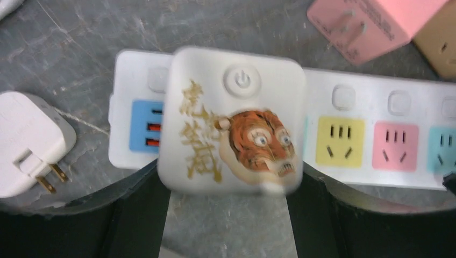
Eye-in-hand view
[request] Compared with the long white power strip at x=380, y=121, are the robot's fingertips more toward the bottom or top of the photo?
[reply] bottom
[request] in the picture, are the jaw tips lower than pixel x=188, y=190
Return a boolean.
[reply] false
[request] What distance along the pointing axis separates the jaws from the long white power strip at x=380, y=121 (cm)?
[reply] 2.8 centimeters
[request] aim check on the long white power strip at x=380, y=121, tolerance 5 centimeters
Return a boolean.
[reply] false
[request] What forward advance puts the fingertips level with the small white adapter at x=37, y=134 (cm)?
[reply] 1.9 centimeters
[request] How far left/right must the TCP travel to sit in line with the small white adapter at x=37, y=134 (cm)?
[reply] 13.3 centimeters left
